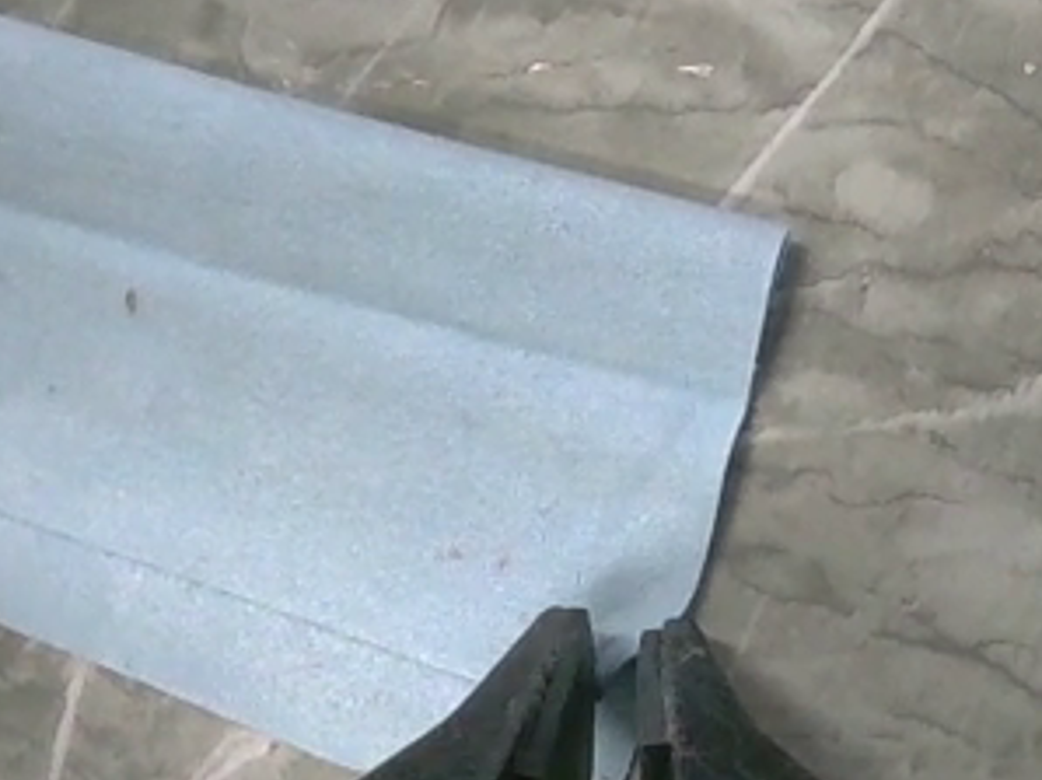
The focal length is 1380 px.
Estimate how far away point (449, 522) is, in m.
0.157
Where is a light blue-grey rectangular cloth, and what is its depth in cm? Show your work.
Position in the image: (250, 396)
Opposite edges: (95, 658), (252, 92)
Size in the image = √((252 - 95)² + (658 - 92)²) = 587 px
Real size ≈ 7.2 cm
Distance from the camera = focal length · real size / size in the image = 1380 · 7.2 / 587 = 16.9 cm
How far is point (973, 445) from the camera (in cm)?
14.4
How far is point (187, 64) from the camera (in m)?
0.161
